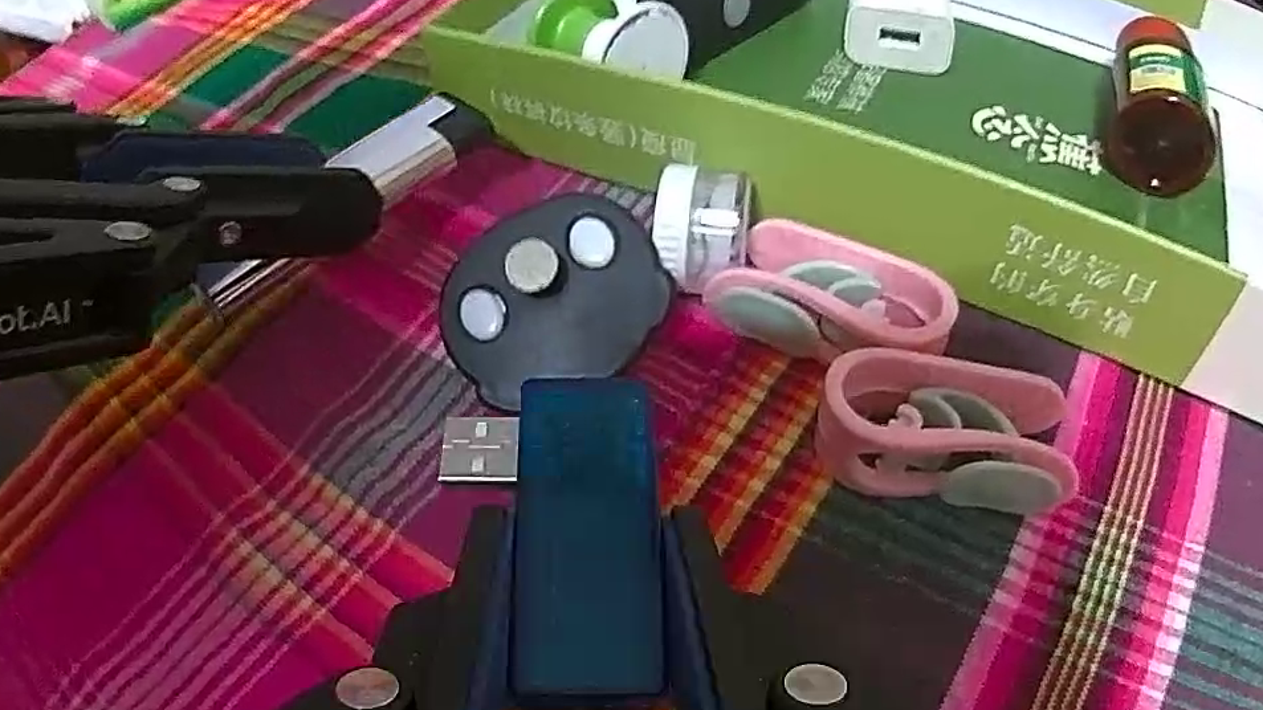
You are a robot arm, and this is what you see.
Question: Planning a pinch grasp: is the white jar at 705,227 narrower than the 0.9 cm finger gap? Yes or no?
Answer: No

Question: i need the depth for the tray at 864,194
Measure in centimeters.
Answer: 15.9 cm

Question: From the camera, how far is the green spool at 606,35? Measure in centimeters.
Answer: 20.0 cm

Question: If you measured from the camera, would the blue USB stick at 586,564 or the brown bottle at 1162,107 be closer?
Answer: The blue USB stick

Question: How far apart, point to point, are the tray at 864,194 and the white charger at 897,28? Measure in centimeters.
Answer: 8.8 cm

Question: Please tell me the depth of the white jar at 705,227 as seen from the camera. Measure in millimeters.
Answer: 158 mm

